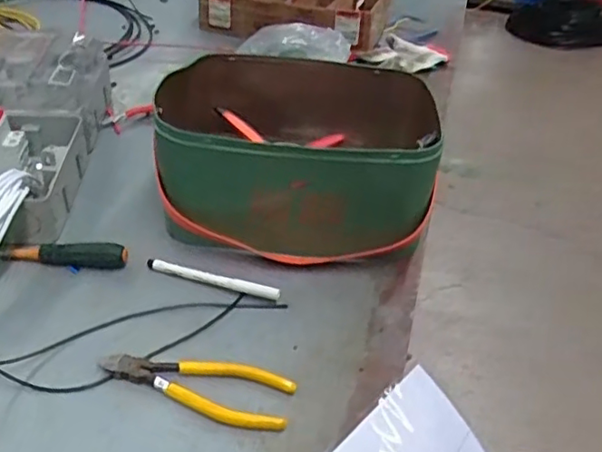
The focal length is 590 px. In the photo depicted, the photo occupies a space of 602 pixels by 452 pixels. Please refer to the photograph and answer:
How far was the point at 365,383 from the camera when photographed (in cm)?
51.4

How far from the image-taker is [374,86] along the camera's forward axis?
0.72 metres

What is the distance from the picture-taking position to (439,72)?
1075mm

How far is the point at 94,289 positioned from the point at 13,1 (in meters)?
0.75

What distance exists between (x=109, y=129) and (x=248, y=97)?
0.20 m

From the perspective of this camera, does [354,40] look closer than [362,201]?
No

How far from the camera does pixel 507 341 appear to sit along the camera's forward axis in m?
1.47

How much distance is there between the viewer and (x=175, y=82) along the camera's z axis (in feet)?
2.27

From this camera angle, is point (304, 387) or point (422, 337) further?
point (422, 337)

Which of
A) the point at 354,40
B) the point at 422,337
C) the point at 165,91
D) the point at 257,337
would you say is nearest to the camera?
the point at 257,337

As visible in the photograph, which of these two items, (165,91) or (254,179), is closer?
(254,179)

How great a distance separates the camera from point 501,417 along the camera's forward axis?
126.1 centimetres

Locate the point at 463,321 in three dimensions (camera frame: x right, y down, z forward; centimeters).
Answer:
(39.9, 23.5, 145.9)

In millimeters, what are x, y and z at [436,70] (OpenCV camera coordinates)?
(246, -283, 1081)

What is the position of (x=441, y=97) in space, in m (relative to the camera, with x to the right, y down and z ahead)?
(0.256, -0.233, 1.078)

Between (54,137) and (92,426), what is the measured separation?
1.298ft

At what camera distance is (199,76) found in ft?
2.35

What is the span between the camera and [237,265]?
24.00 inches

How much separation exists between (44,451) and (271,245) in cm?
29.3

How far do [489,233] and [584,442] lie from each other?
652mm

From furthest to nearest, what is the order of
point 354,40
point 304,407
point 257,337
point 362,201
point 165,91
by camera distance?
1. point 354,40
2. point 165,91
3. point 362,201
4. point 257,337
5. point 304,407

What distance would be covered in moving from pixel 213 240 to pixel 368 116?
273 mm

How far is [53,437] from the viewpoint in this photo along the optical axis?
1.478 feet
